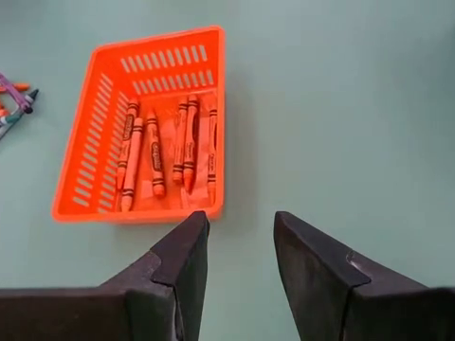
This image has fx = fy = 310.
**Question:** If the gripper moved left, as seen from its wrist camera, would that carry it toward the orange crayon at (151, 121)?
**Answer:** Yes

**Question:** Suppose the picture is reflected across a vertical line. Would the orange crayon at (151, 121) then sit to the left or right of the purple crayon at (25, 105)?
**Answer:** Left

